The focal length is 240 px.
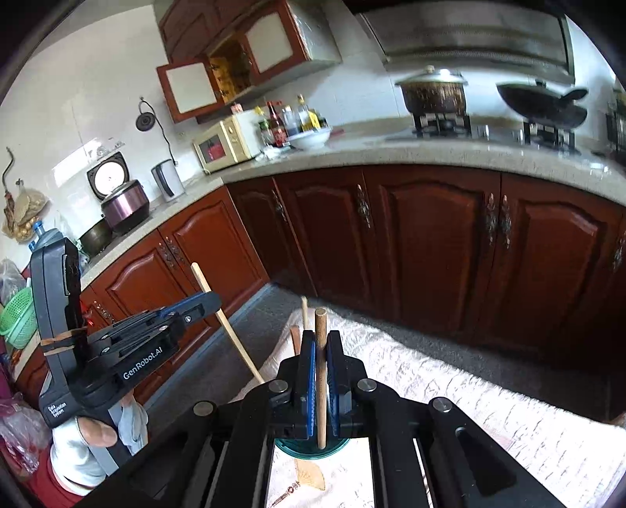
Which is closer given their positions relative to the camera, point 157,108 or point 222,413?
point 222,413

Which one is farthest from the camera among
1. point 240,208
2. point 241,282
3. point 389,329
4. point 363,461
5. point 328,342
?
point 241,282

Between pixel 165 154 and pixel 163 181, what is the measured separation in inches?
17.21

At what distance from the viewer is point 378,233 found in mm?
782

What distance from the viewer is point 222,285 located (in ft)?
4.190

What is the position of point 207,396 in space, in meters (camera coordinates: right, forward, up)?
(-0.560, 1.051, -0.616)

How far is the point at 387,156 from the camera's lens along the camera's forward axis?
0.563 m

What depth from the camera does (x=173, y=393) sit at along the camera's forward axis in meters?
1.089

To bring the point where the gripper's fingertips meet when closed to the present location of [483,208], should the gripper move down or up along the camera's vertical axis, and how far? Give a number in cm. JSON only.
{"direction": "up", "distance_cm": 21.6}

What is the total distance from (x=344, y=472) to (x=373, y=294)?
79.4 centimetres

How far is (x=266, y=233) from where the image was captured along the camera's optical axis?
3.910ft

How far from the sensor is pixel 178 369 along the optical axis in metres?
1.146

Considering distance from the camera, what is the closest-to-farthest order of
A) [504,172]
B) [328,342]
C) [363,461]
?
[328,342] < [363,461] < [504,172]

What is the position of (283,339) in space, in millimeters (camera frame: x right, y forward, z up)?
(-69, 500, -132)

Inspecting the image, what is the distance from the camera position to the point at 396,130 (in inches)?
30.51

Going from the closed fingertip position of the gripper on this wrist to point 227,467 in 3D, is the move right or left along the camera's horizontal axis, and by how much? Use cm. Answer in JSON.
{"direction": "left", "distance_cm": 2.4}

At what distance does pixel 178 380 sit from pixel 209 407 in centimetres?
144.5

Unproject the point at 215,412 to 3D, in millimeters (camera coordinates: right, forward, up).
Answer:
(-34, 67, -45)

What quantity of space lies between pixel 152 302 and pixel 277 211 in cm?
74.9

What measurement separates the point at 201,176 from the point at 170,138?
1.267ft

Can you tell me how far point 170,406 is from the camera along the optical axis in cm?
102.4

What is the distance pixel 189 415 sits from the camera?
0.206 feet

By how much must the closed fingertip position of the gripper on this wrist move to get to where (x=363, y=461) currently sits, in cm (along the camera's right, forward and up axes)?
(7.0, 15.2, -24.1)

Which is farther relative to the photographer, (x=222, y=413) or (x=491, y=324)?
(x=491, y=324)

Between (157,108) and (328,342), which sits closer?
(328,342)

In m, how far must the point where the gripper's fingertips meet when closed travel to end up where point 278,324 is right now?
1.226

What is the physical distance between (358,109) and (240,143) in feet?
2.177
